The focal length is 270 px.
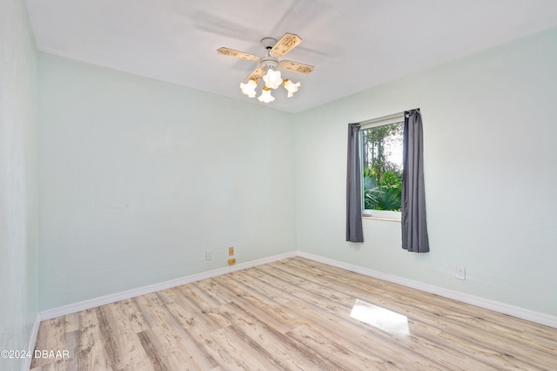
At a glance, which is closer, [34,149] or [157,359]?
[157,359]

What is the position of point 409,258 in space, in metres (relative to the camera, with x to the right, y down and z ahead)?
(1.57, 0.87, 3.22)

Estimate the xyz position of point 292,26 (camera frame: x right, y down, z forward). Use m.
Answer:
(0.12, -1.31, 2.21)

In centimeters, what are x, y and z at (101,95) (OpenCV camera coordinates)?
(-188, -96, 286)

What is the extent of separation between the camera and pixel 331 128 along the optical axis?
4.13 metres

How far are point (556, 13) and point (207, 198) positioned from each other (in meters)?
3.81

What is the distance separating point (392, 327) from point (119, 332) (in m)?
2.32

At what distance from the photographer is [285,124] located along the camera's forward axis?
4.63 m

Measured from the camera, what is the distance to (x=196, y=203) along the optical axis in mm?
3533

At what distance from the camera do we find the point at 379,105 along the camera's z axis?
350 cm

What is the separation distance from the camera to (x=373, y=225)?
3.59m

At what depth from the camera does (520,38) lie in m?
2.44

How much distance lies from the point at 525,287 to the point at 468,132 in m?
1.53

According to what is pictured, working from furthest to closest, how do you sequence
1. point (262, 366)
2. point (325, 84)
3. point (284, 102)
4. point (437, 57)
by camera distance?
point (284, 102) > point (325, 84) > point (437, 57) > point (262, 366)

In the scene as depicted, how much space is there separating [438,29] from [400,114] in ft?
3.81

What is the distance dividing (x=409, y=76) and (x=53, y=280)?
4350 mm

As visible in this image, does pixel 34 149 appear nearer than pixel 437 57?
Yes

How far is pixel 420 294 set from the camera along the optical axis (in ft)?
9.75

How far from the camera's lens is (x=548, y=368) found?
5.83 feet

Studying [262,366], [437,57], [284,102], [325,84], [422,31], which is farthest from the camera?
[284,102]

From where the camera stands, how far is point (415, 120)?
3.11 metres

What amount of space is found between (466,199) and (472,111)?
0.90 metres

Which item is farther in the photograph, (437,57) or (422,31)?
(437,57)
